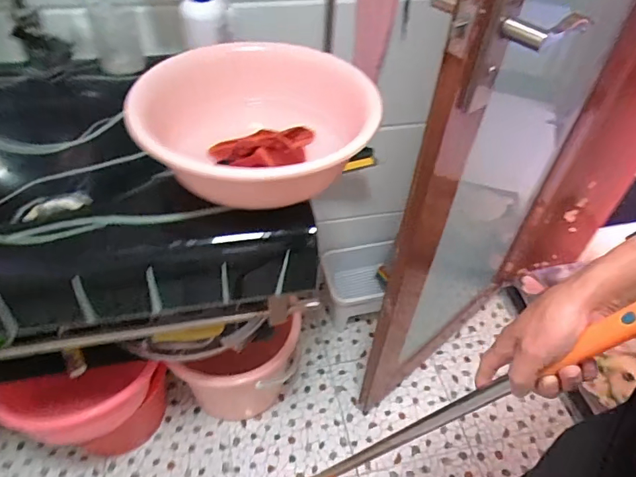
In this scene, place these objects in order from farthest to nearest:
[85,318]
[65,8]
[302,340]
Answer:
1. [302,340]
2. [65,8]
3. [85,318]

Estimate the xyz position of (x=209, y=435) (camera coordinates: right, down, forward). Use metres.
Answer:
(-0.274, 0.498, 1.166)

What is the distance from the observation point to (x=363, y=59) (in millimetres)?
964

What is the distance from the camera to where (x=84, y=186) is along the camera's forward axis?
2.606ft

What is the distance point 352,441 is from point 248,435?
26.8cm

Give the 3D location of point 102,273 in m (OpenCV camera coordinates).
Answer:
(-0.264, 0.043, 0.564)

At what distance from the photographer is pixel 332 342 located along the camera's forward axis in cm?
137.5

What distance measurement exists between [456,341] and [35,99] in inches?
47.58

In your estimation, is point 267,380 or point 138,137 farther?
point 267,380

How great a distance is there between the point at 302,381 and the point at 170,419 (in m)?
0.356

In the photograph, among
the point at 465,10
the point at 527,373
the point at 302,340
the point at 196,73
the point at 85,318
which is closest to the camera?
the point at 527,373

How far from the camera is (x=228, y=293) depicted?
619 mm

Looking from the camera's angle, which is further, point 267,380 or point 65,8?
point 267,380

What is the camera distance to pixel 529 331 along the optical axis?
1.345 ft

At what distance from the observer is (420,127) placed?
111.6cm

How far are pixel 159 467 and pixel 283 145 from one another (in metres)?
0.890

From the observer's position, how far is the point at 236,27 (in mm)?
798

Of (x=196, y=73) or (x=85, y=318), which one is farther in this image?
(x=196, y=73)

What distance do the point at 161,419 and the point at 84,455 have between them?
0.185 meters

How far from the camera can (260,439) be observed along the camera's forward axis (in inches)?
45.97

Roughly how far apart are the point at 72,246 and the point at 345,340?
3.156 ft

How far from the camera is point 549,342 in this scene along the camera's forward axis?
1.307 feet

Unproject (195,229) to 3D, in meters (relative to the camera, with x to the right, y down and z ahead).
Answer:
(-0.156, -0.011, 0.588)
